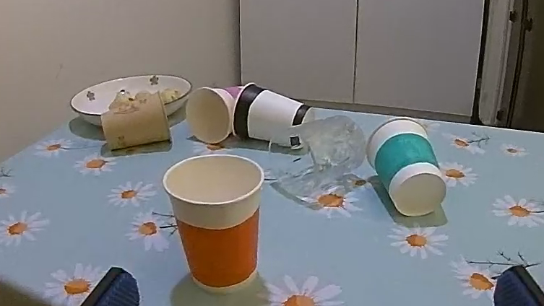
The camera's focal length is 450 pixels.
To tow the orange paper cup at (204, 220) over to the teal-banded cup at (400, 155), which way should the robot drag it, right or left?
Right

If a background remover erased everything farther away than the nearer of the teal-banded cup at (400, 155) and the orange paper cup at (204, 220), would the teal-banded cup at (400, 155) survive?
No

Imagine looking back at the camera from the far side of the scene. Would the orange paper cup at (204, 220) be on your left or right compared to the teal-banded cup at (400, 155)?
Right

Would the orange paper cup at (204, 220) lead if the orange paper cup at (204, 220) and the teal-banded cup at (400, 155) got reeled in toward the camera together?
Yes

